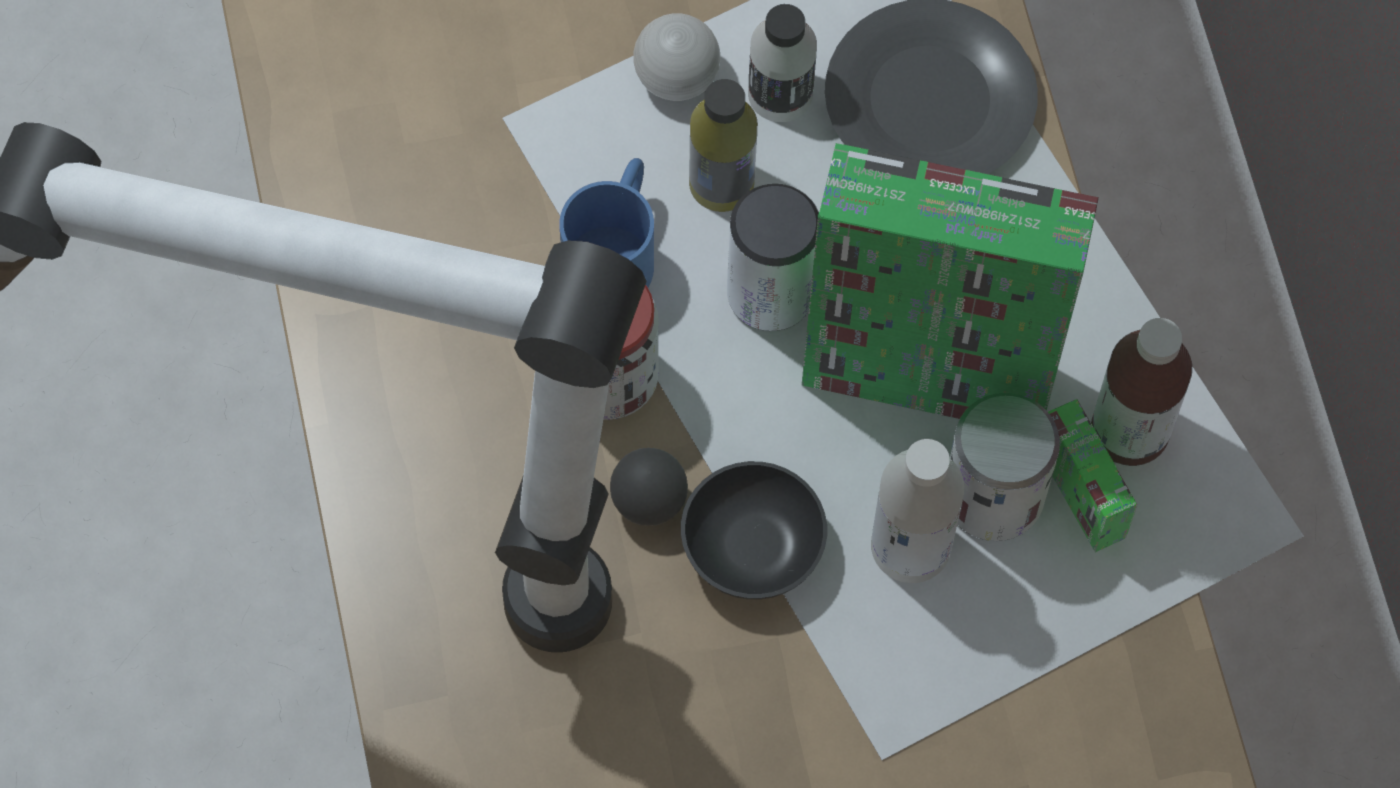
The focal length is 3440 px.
In the depth comparison of the bowl near (754,530) and the spot at pixel (1076,33), the closer one is the bowl near (754,530).
Measured in 3D, the distance from the bottle near (917,512) to the bowl near (754,530) is 0.5 feet.
Measured from the camera, the plate near (932,86) is 8.7 feet away.
The distance between the camera and the spot at pixel (1206,379) comes out to 10.7 feet.
The distance between the lens and the bottle near (917,512) is 7.8 feet.
The plate near (932,86) lies at a distance from the can near (1004,464) of about 1.2 feet.
As far as I can tell, the can near (1004,464) is 7.9 feet from the camera.
